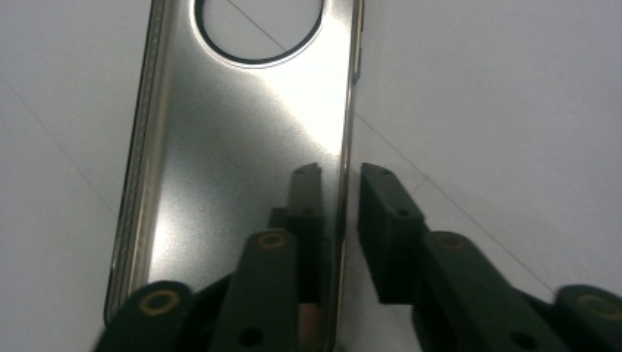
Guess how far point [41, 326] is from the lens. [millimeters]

121 millimeters

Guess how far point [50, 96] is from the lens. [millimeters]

135 millimeters

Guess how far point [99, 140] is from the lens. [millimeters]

129 millimeters

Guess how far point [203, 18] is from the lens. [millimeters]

131 millimeters

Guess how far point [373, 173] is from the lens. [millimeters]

90 millimeters

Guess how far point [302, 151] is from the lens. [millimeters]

105 millimeters

